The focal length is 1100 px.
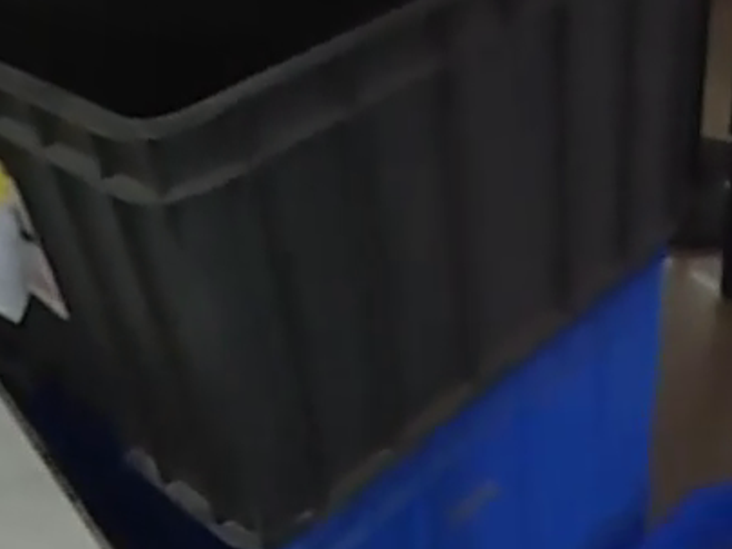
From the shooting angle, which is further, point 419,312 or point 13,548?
point 419,312

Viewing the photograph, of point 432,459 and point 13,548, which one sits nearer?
point 13,548

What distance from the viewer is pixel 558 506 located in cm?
107.9

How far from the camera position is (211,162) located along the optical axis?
23.59 inches

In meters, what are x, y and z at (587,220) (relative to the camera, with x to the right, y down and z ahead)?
(0.245, -0.060, 1.187)

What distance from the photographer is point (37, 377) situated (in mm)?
899

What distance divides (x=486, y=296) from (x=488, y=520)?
27.0 cm

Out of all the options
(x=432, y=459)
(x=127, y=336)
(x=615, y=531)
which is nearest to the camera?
(x=127, y=336)

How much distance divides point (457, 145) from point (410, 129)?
0.248 feet

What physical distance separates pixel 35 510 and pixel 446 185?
466mm

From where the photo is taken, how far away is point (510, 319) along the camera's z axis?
1270 millimetres

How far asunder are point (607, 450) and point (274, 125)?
595mm

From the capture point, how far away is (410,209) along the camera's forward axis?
1.015 meters

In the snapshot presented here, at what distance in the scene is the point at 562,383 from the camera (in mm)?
1004

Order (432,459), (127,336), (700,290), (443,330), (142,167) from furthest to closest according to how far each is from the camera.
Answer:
(700,290) → (443,330) → (432,459) → (127,336) → (142,167)

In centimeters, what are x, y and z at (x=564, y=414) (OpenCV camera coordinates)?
(18.9, 13.2, 102.9)

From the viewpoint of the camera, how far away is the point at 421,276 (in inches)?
44.80

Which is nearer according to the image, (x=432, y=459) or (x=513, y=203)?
(x=432, y=459)

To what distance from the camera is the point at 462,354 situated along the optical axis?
1283 millimetres

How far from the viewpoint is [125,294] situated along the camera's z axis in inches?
26.09

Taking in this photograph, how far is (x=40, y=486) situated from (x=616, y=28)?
58.6cm

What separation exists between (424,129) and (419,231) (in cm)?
17.7

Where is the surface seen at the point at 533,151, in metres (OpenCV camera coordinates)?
(0.158, -0.116, 1.019)
